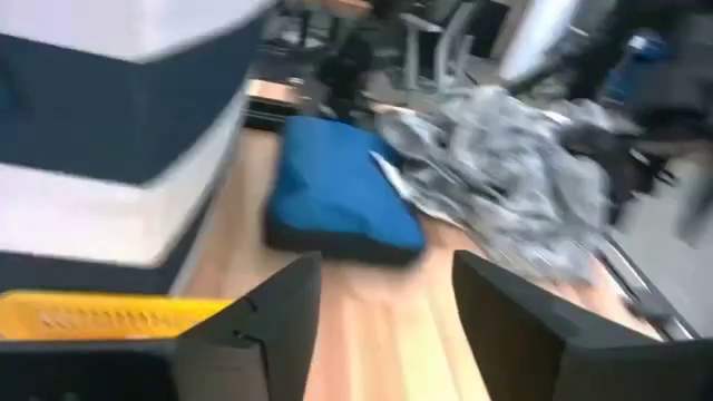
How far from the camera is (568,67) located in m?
0.548

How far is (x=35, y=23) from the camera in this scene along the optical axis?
0.125 metres

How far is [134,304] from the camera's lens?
0.763 ft

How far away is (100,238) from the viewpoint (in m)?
0.203

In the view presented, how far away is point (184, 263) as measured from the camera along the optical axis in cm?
28.7

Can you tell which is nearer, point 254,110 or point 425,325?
point 425,325

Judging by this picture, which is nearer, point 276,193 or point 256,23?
point 256,23

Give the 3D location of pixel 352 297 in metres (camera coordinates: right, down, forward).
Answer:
(-0.007, 0.092, 0.355)

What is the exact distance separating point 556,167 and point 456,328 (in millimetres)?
243

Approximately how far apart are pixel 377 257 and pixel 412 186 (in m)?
0.144

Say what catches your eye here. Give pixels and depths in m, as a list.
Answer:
- cloth (502, 167): 0.465 m
- yellow basket (100, 314): 0.235 m
- striped bin (111, 123): 0.153 m

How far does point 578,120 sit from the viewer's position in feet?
1.593

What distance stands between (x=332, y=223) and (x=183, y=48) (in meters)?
0.228

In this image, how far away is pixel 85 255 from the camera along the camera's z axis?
21.2 centimetres

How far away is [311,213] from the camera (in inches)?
14.24

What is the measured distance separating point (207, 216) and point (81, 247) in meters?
0.164

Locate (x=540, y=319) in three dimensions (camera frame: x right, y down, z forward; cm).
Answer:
(3.3, 2.1, 6.5)

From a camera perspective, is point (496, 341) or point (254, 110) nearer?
point (496, 341)
